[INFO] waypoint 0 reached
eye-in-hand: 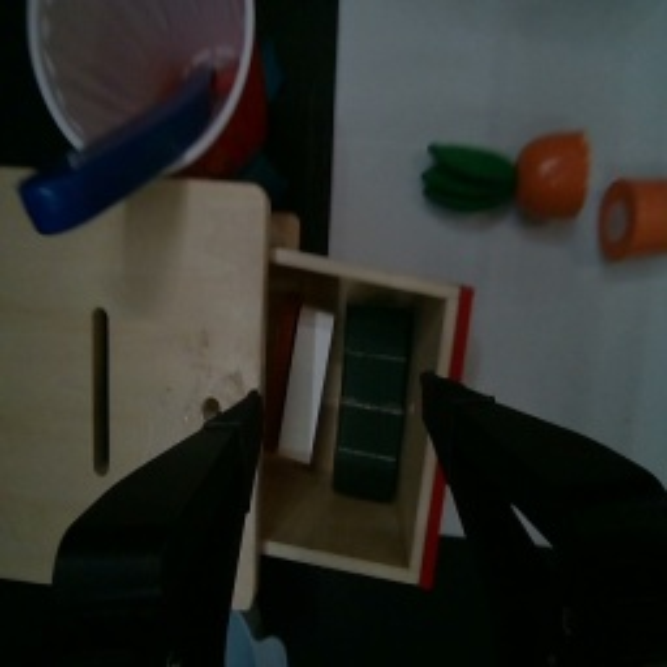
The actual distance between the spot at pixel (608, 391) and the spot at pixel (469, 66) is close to 241 millimeters.
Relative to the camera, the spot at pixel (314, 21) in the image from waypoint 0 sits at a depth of 348 millimeters.
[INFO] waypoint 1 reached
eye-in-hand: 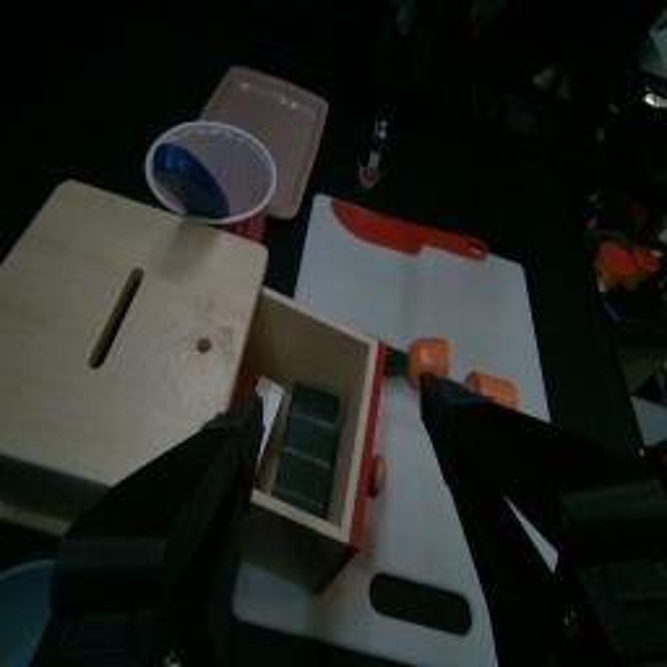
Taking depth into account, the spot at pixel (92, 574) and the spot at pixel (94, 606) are 4 millimeters apart.
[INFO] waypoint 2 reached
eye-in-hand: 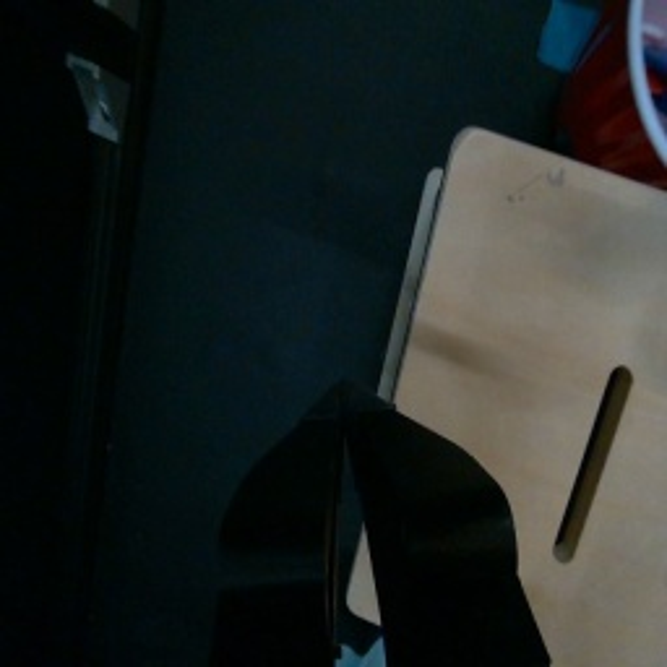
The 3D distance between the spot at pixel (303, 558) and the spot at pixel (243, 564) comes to 10 millimeters.
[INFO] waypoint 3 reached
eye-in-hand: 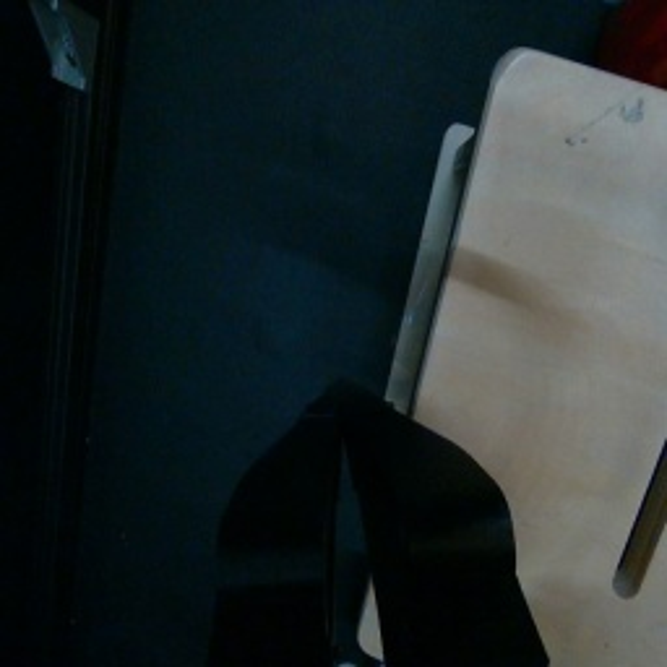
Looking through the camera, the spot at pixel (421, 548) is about 70 millimeters away.
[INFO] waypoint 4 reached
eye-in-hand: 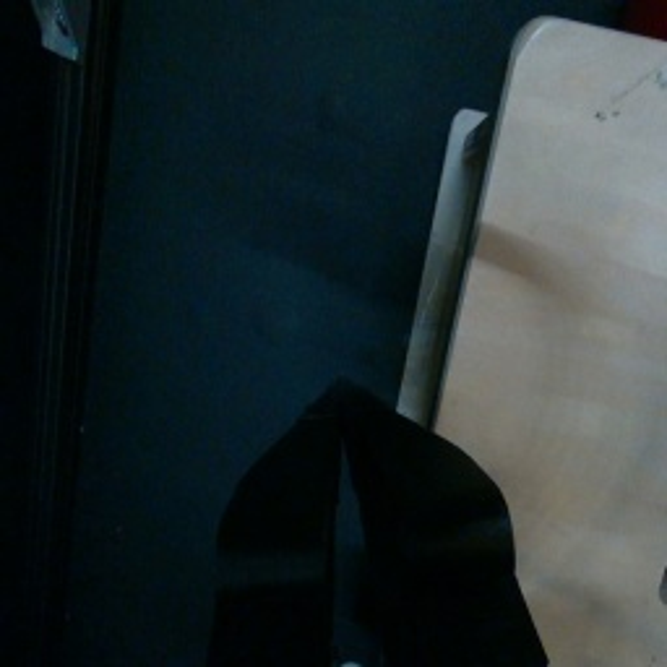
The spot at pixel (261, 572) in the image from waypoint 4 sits 69 millimeters from the camera.
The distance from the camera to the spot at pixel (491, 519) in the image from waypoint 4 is 72 millimeters.
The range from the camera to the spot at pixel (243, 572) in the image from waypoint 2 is 69 millimeters.
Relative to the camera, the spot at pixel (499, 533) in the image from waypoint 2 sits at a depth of 71 millimeters.
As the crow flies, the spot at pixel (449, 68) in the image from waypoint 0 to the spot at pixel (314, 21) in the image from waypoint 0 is 120 millimeters.
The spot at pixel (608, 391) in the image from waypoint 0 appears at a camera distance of 348 millimeters.
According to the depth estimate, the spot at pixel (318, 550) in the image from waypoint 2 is 70 millimeters from the camera.
